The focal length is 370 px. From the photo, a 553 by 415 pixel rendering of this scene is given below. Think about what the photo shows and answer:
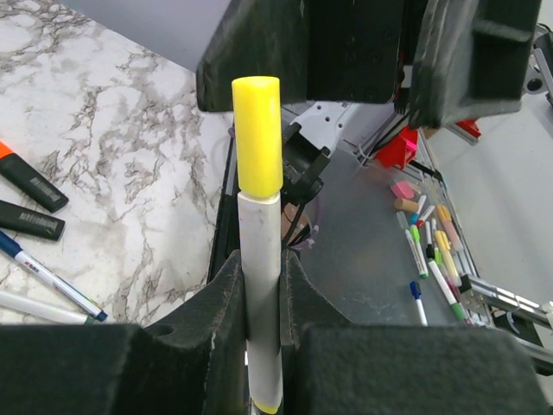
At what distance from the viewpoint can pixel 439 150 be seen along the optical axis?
3196 mm

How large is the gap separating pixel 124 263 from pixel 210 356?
0.38 m

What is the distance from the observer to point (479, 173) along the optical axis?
8.989ft

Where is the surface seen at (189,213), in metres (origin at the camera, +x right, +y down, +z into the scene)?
(-0.113, 0.009, 0.493)

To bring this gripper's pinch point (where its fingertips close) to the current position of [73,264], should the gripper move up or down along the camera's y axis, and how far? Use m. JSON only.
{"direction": "down", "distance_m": 0.037}

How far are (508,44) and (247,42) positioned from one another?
85 mm

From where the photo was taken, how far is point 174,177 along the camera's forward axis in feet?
1.69

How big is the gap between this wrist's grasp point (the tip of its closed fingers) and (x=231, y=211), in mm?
389

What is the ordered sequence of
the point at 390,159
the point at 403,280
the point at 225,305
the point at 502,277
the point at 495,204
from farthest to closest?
the point at 495,204 → the point at 502,277 → the point at 390,159 → the point at 403,280 → the point at 225,305

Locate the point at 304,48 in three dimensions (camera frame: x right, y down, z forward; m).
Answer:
(0.012, -0.067, 0.157)

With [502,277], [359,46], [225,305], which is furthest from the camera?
[502,277]

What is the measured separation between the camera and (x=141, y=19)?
2.137 feet

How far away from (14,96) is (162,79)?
0.23 meters

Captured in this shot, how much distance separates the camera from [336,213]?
26.03 inches

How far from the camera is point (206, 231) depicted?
19.37 inches

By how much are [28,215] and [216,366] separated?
382mm

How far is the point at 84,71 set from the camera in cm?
54.0

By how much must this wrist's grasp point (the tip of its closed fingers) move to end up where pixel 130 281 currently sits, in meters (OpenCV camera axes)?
(-0.150, 0.058, 0.251)

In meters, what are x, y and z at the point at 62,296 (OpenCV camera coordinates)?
(-0.203, 0.084, 0.357)

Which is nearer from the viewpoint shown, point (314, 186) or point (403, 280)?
point (314, 186)

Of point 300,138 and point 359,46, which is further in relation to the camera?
point 300,138

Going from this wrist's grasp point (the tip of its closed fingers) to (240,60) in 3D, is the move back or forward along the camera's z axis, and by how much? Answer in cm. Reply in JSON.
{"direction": "back", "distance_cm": 3.5}

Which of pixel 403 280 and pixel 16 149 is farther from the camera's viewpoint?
pixel 403 280

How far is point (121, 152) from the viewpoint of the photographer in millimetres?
493

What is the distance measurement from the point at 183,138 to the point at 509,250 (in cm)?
242.7

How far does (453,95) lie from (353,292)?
0.51 meters

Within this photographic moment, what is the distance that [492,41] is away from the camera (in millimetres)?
116
